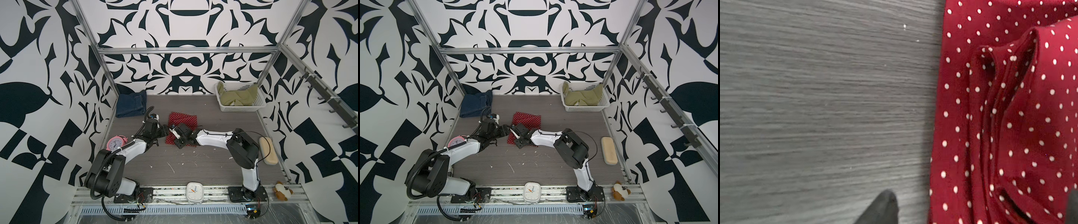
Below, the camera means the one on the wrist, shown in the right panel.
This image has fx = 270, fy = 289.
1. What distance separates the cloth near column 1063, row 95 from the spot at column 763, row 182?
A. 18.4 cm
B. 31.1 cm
A
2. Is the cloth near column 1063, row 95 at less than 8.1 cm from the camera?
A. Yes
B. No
B
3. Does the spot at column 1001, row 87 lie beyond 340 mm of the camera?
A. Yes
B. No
B
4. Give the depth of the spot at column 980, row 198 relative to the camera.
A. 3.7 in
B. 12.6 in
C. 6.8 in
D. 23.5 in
C
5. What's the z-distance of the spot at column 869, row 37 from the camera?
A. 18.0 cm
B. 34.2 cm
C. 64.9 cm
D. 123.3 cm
A
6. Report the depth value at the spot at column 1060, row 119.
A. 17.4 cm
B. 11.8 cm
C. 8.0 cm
A
